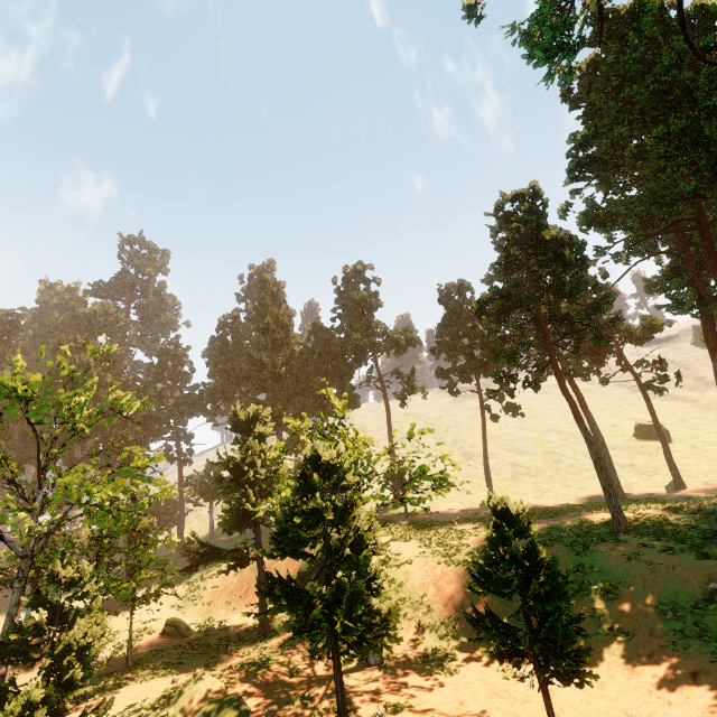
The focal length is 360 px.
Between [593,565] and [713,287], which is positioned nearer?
[593,565]

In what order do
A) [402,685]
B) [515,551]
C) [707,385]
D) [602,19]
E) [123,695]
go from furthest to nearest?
[707,385] > [602,19] > [123,695] > [402,685] > [515,551]

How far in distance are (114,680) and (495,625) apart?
60.3ft

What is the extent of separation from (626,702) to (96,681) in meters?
22.2

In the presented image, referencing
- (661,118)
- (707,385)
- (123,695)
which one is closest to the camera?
(123,695)

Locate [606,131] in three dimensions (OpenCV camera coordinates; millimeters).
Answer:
(18289, -16720, 26422)

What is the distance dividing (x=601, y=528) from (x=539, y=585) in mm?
14739

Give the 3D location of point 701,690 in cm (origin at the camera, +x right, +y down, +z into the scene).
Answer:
(987, 955, 1030)

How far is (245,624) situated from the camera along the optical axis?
23.5 m

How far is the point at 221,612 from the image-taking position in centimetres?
2630

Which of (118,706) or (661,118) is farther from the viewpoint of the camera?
(661,118)

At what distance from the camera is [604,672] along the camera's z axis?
486 inches

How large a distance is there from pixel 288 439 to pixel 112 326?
37.7 metres

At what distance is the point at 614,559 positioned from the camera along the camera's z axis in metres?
16.2

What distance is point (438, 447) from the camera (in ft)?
204

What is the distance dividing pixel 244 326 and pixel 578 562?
153 ft

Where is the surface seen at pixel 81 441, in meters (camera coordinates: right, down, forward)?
(-33.14, 9.97, 42.84)

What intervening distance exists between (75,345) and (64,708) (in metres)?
48.9

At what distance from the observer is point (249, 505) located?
20156 mm

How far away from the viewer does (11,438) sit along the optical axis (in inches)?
1689

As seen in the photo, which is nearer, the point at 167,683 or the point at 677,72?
the point at 167,683

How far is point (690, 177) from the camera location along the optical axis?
23.6 meters

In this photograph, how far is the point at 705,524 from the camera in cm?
1948
